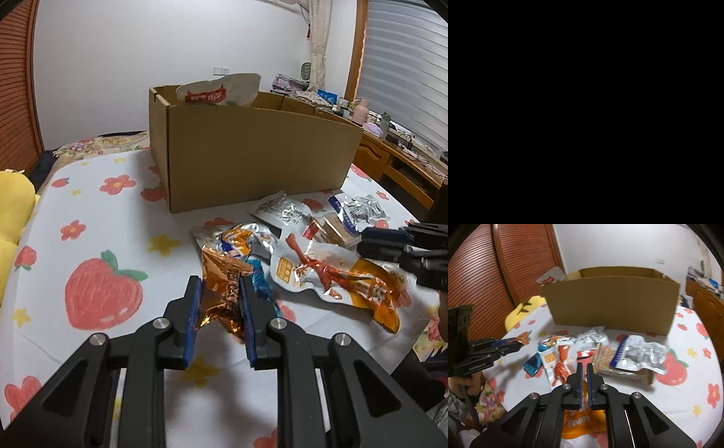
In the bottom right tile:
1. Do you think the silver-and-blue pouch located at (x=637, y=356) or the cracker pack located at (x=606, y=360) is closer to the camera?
the silver-and-blue pouch
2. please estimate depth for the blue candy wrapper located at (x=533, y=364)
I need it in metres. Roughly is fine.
0.19 metres
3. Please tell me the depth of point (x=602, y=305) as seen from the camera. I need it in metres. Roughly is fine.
0.20 metres
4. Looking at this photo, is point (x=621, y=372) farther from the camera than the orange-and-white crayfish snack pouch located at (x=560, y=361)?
no
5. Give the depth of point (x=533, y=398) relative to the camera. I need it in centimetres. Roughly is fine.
6 centimetres
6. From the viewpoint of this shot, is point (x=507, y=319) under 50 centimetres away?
no
